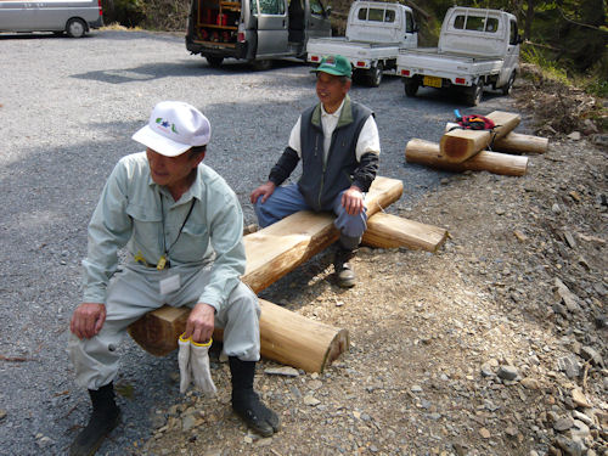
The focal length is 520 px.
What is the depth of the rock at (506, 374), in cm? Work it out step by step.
Edge pixels: (496, 373), (518, 373)
Real span ~ 12.5 cm
Span in the image = 518 - 496 = 22 px
Distance = focal length * real span / span in the image = 520 * 12.5 / 22 = 295.5 cm
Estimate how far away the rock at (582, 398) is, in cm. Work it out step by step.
Edge pixels: (574, 388), (588, 407)
Real span ~ 14.0 cm
Span in the image = sqrt((588 - 574)**2 + (407 - 388)**2) = 24 px
Distance = focal length * real span / span in the image = 520 * 14.0 / 24 = 303.3 cm
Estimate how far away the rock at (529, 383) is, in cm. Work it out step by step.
Edge pixels: (520, 382), (540, 385)
Real span ~ 11.6 cm
Span in the image = sqrt((540 - 520)**2 + (385 - 382)**2) = 20 px
Distance = focal length * real span / span in the image = 520 * 11.6 / 20 = 301.6 cm
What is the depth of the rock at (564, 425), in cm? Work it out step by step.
Edge pixels: (552, 424), (573, 424)
Real span ~ 10.9 cm
Span in the image = 573 - 552 = 21 px
Distance = focal length * real span / span in the image = 520 * 10.9 / 21 = 269.9 cm
